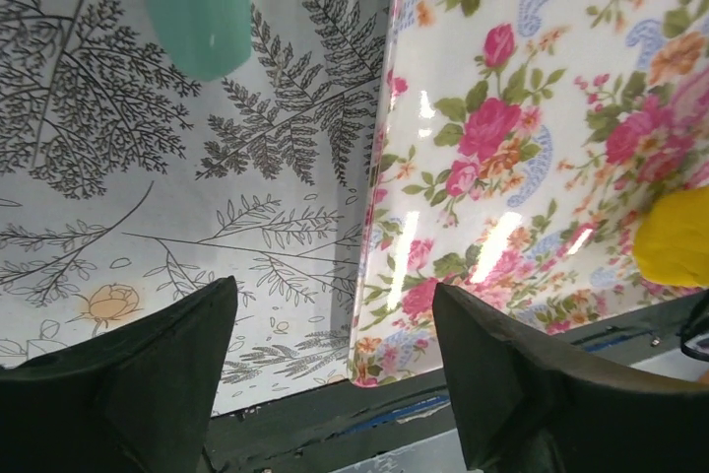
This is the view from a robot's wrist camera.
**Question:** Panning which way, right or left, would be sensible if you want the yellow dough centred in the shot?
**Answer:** right

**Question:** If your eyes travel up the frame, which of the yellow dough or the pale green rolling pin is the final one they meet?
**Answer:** the pale green rolling pin

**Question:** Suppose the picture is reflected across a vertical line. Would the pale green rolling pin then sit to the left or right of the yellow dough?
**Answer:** right

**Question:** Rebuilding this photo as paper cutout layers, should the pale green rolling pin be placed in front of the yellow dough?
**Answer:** yes

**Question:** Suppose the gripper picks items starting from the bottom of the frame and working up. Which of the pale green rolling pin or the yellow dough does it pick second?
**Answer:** the pale green rolling pin

